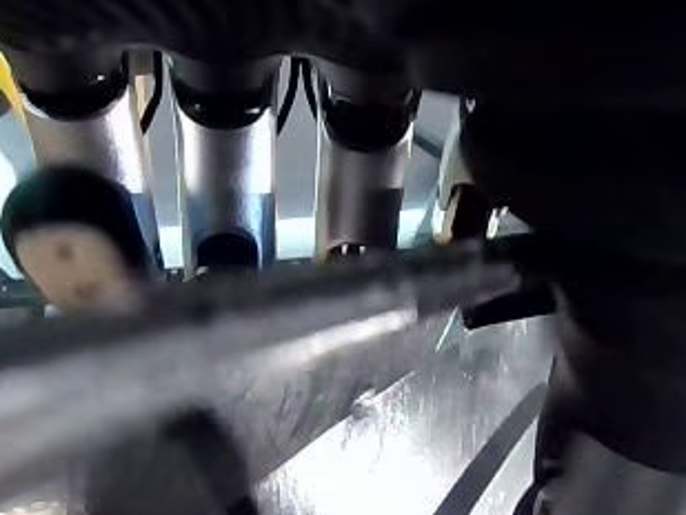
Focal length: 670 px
which is nearer, the point at column 247, row 396 or the point at column 354, row 249
Tell me briefly. -> Closer: the point at column 247, row 396
What is the distance between the camera and the point at column 21, row 413? Answer in a sentence. -> The point at column 21, row 413 sits about 0.078 meters away.
Depth estimate for the point at column 351, row 285, please. Answer in a sentence. -> It's 0.081 meters away.
